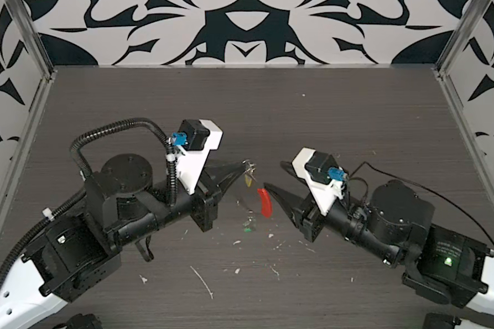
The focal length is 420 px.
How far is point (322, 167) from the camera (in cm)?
51.0
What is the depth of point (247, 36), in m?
1.19
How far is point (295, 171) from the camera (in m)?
0.55
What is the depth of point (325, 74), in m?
1.25
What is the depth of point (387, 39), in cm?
120.7
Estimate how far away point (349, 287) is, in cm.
84.4
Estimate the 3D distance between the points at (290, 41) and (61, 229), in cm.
88.7
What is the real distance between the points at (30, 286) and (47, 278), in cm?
1.9
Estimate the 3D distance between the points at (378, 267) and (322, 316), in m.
0.16
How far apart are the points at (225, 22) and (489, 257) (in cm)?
84.2
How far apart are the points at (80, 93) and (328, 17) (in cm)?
73.6
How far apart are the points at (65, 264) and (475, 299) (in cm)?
46.9
